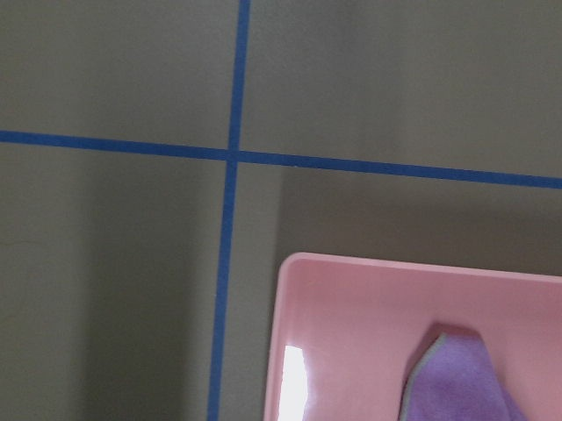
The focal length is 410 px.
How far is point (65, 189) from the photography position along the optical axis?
35.4 cm

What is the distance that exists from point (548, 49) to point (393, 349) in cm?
31.2

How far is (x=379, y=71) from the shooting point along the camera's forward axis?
368 mm

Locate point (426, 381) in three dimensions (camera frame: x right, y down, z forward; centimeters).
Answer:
(12.5, 15.0, 35.1)

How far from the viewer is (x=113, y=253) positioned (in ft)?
1.168

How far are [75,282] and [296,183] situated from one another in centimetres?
21.2

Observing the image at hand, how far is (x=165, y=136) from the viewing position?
1.177 ft

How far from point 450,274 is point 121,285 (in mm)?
292

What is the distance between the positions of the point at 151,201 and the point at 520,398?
0.378 meters

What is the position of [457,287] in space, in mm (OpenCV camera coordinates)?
(158, 70, 366)

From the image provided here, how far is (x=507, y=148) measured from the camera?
37.2 cm

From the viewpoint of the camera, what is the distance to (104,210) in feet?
1.167

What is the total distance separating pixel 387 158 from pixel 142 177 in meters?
0.219

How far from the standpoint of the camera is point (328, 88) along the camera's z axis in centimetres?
36.5

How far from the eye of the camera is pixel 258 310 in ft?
1.185

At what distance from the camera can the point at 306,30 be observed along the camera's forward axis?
1.197ft

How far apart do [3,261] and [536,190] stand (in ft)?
1.577

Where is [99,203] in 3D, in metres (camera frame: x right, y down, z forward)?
(-0.160, -0.005, 0.356)
